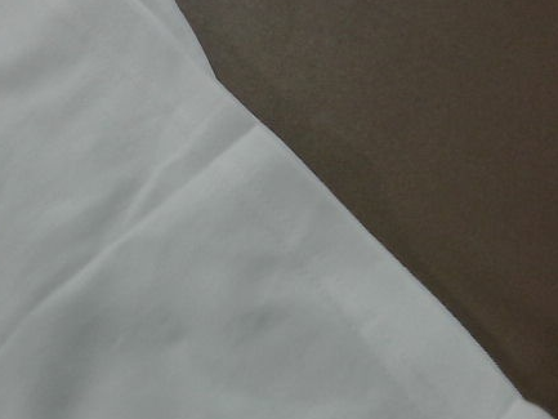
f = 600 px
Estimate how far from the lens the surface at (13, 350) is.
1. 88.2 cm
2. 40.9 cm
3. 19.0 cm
3
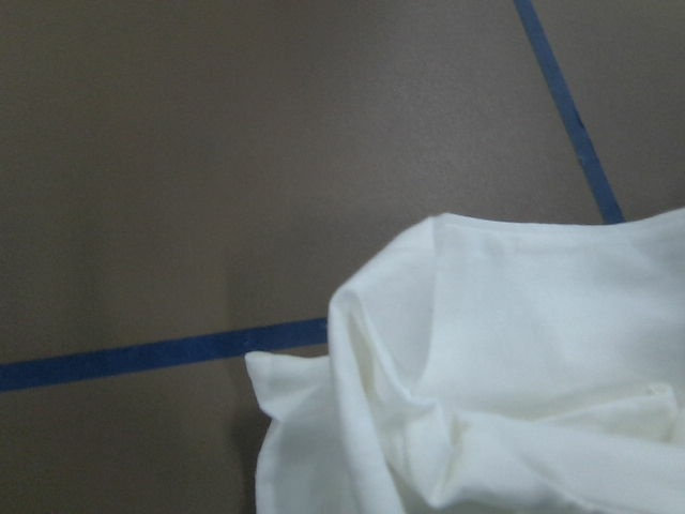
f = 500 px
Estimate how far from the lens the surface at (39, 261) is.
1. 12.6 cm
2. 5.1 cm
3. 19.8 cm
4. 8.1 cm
3
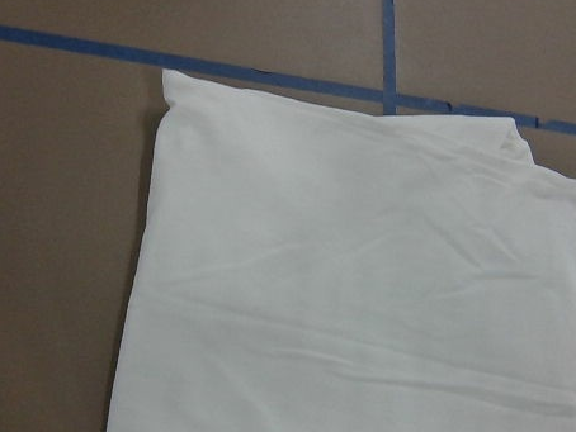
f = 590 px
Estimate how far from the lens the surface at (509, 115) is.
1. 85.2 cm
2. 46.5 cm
2
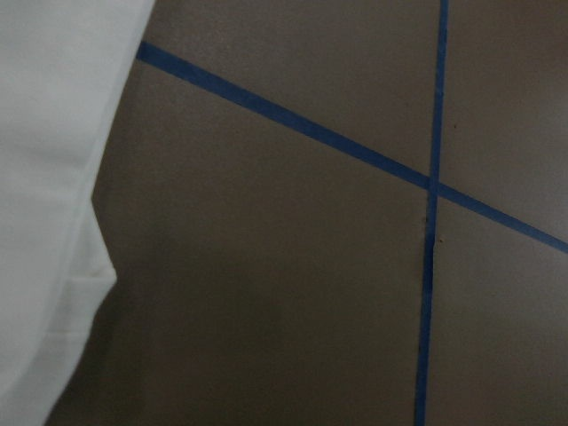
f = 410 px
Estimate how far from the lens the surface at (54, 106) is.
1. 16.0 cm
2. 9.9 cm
1
